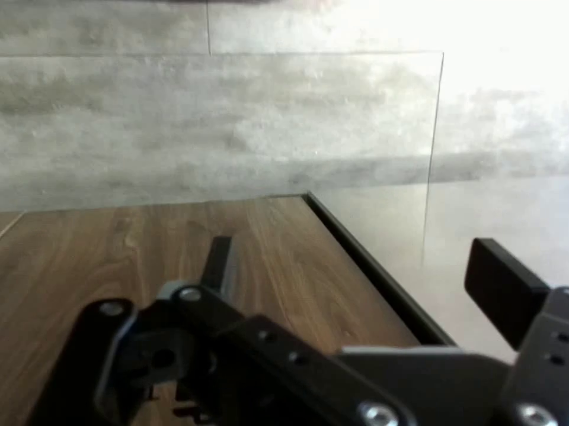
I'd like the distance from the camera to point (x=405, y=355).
about 98 millimeters

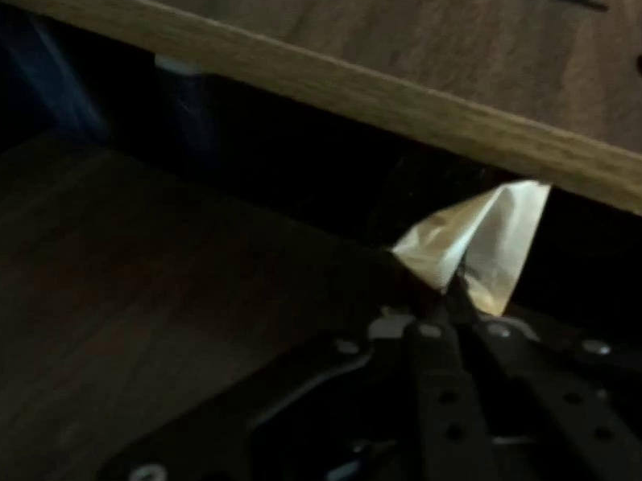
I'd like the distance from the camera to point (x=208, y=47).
about 158 millimeters

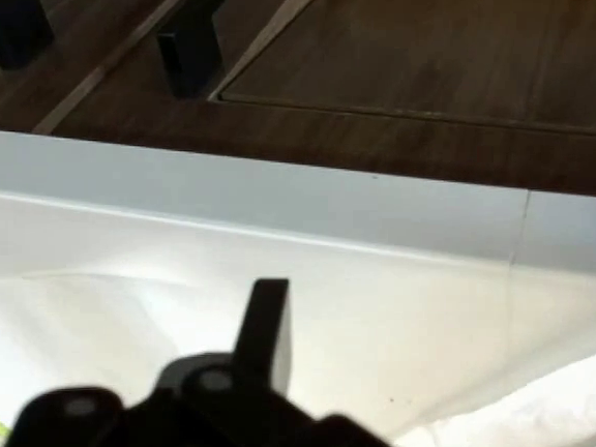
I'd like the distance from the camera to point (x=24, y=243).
about 310 millimeters

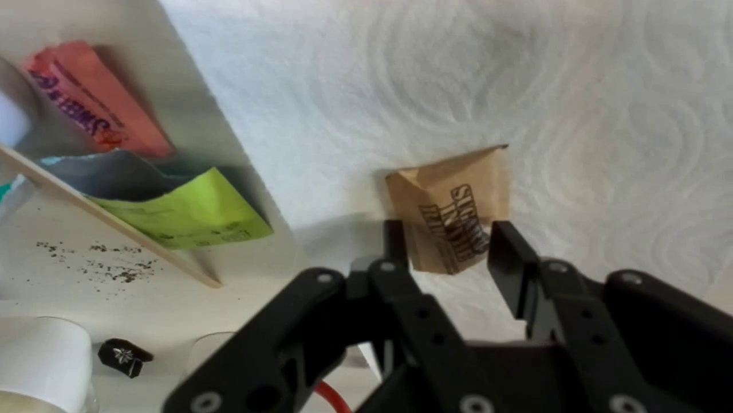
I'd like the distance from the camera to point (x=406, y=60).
about 131 millimeters

